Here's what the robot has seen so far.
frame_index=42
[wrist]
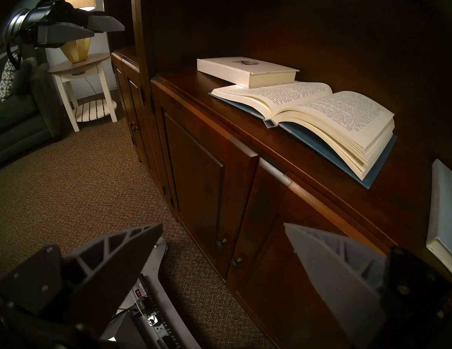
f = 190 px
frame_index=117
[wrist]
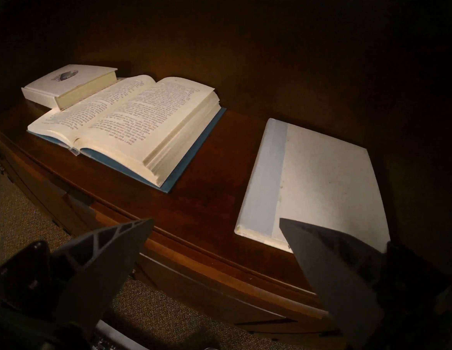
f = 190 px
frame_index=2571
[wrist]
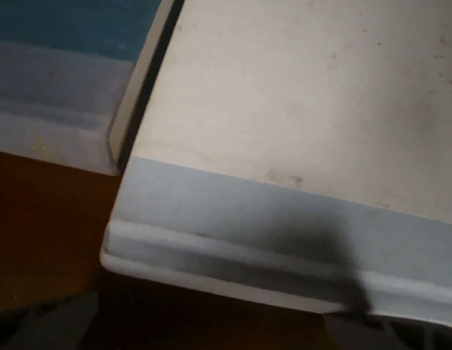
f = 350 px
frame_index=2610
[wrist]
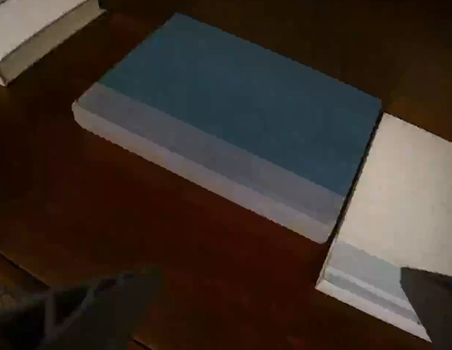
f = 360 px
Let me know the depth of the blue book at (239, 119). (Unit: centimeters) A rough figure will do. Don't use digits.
thirty-one centimetres

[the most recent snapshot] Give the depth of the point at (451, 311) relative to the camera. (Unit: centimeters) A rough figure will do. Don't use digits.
eight centimetres

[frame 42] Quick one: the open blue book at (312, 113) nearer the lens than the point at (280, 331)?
yes

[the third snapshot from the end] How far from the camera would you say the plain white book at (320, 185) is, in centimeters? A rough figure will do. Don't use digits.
twenty-six centimetres

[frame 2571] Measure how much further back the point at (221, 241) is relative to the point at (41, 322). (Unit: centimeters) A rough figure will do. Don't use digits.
three centimetres

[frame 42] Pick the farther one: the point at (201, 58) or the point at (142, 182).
the point at (142, 182)

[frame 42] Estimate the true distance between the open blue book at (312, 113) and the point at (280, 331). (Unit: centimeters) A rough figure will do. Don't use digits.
fifty-nine centimetres

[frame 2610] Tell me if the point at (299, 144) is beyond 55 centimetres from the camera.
no

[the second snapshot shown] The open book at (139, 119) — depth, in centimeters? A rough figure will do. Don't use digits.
twenty-six centimetres

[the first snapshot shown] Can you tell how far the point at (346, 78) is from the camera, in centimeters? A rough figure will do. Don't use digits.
thirty-seven centimetres

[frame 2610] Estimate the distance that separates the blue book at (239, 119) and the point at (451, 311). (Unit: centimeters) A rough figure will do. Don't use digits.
twenty-five centimetres

